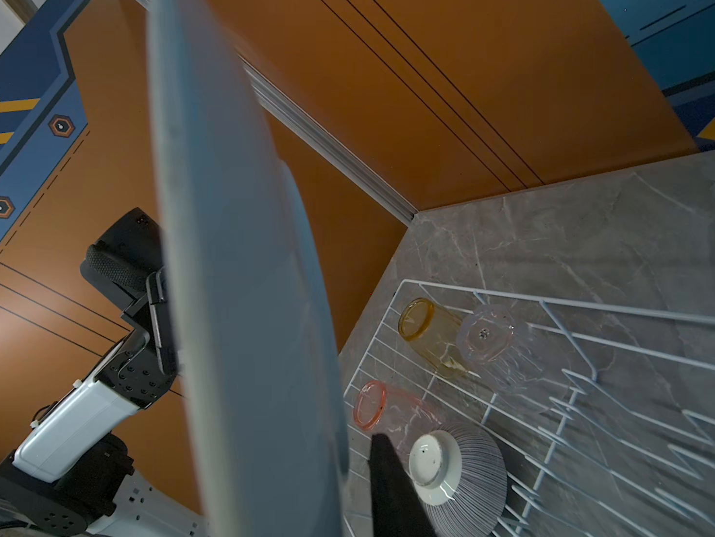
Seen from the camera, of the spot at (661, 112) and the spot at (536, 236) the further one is the spot at (536, 236).
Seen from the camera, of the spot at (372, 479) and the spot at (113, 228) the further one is the spot at (113, 228).
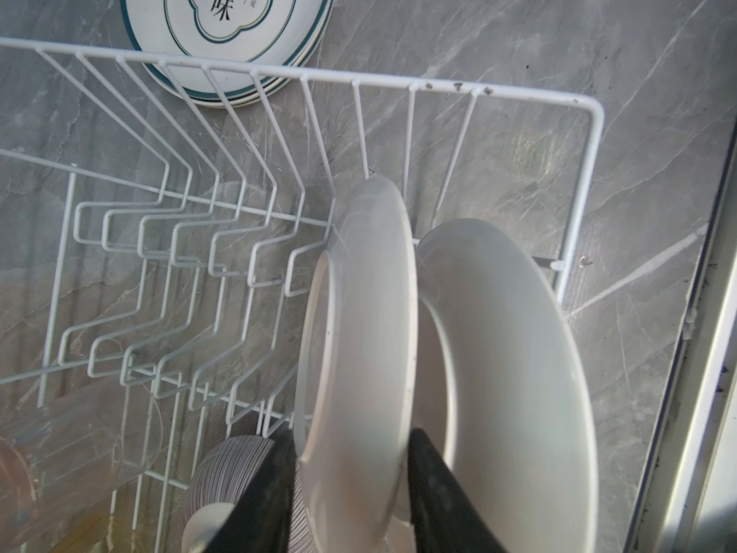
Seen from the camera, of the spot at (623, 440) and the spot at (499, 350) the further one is the spot at (623, 440).
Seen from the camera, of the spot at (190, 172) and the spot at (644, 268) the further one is the spot at (190, 172).
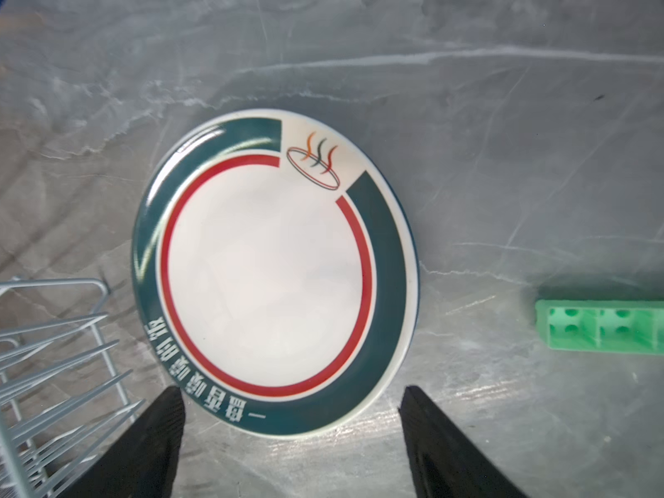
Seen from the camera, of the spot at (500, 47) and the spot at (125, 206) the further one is the spot at (125, 206).
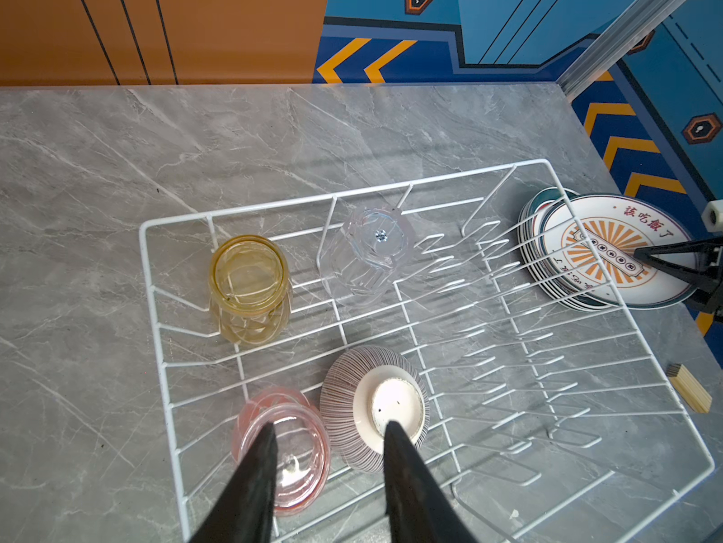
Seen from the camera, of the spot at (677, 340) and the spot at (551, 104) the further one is the spot at (551, 104).
